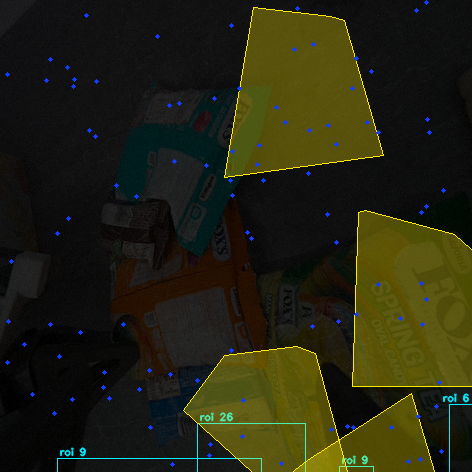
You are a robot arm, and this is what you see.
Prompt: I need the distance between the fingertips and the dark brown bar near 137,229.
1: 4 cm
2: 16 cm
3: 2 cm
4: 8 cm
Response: 2

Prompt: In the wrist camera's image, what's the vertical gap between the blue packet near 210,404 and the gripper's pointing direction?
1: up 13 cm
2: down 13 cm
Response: 2

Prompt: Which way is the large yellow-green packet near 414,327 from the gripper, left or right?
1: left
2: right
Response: 2

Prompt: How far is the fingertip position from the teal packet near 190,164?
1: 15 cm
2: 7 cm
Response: 1

